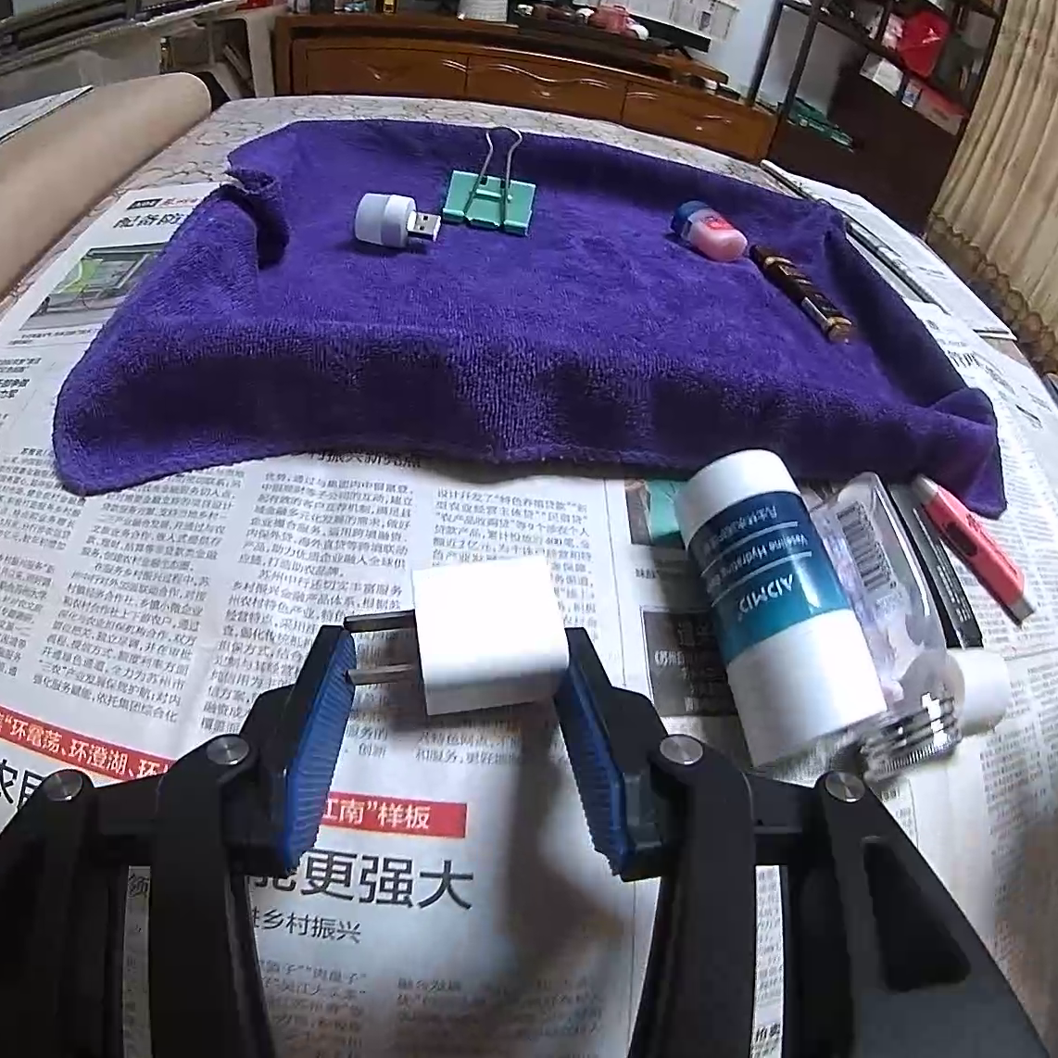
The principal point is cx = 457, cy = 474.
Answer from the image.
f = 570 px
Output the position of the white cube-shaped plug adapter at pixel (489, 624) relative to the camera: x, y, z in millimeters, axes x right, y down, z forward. (7, 24, 105)
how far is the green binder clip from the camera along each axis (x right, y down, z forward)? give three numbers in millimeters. (18, -141, 246)
